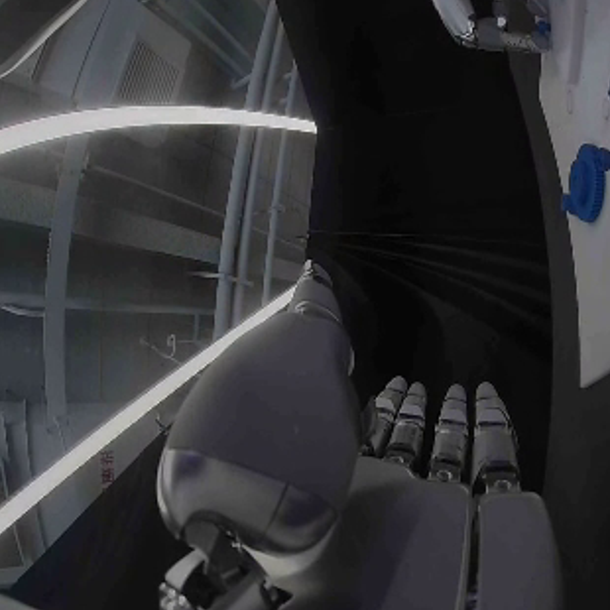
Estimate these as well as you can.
Query: Are the camera and point (x=189, y=183) separated by more than 1 meter? Write 1 for yes and 0 for no.
Result: 1
Query: Point (x=117, y=237) — depth? In m, please.
Result: 1.75
Query: I'd like the distance from the camera to point (x=124, y=166). In m, please.
Result: 1.77
Query: Say the depth of point (x=221, y=117). In m, please.
Result: 1.53
Query: which of point (x=189, y=134) and point (x=138, y=91) does the camera see from farther away
Result: point (x=189, y=134)
